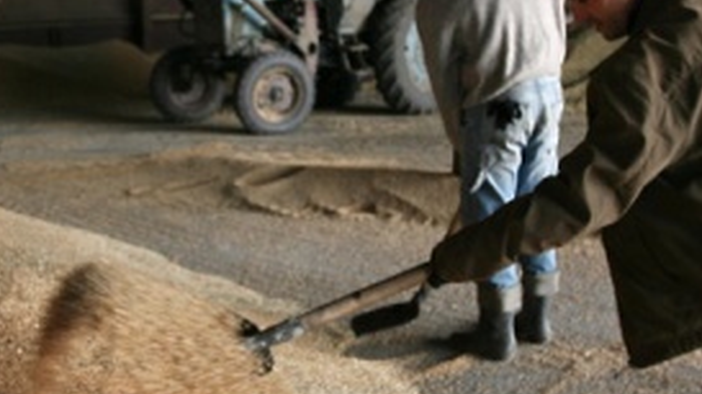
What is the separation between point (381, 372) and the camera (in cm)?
316

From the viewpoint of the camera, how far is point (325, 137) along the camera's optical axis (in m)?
7.77

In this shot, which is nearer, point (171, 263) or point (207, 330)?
point (207, 330)

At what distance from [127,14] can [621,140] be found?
1263cm

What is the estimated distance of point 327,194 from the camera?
5276 mm

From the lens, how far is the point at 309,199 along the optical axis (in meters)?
5.28

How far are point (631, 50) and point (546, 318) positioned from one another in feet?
6.09

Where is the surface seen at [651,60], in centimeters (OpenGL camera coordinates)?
(49, 22, -172)

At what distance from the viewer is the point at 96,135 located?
791 cm

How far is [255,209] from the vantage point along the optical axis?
5.24 metres

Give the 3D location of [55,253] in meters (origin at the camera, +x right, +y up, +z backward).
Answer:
(-1.04, -0.20, -3.41)

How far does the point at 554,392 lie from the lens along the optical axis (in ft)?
9.89

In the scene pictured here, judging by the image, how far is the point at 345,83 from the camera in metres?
9.33

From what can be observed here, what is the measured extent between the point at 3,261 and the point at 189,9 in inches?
234

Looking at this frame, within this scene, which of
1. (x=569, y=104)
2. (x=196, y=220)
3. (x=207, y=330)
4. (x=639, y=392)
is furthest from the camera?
(x=569, y=104)

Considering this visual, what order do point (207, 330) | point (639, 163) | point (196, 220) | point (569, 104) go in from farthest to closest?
point (569, 104) > point (196, 220) > point (207, 330) > point (639, 163)

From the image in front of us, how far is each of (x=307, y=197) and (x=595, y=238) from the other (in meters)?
1.47

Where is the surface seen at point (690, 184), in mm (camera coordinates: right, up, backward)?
(582, 20, -1810)

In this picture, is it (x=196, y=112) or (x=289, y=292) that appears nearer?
(x=289, y=292)

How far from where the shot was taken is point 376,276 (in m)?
4.22

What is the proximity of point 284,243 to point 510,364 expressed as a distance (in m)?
1.66

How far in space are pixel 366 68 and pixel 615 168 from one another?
759 centimetres

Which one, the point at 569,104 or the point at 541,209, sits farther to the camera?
the point at 569,104
